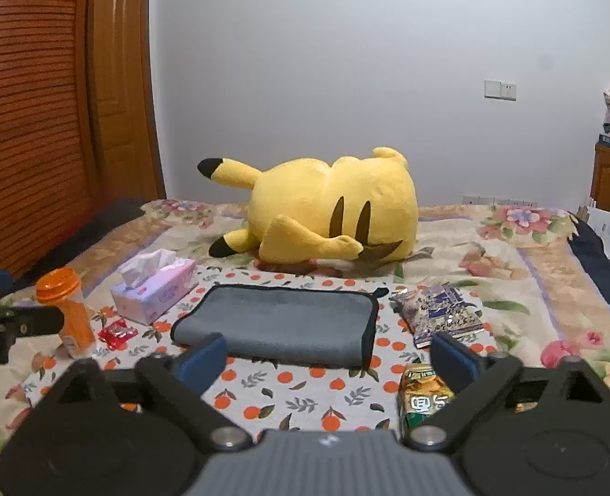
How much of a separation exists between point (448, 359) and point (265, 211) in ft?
2.114

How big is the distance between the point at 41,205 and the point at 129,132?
1.117m

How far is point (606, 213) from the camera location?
1105mm

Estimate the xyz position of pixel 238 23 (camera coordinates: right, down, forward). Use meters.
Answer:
(-0.390, -1.242, 1.563)

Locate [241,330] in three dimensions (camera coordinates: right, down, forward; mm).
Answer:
(-95, 122, 488)

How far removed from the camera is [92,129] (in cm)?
91.3

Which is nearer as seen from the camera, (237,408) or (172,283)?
(237,408)

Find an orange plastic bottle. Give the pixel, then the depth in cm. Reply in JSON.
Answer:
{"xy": [69, 314], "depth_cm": 42.0}

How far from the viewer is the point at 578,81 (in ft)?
3.815

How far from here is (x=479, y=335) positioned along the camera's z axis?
0.456 m

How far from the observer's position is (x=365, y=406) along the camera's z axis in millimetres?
366

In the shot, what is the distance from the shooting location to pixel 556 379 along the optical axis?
0.216 ft

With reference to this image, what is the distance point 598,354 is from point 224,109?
6.414 ft

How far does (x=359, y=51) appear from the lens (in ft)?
4.860

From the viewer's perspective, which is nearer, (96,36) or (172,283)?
(172,283)

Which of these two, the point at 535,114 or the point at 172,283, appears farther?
the point at 535,114

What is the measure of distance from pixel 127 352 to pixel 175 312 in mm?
127

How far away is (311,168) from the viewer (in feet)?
2.446
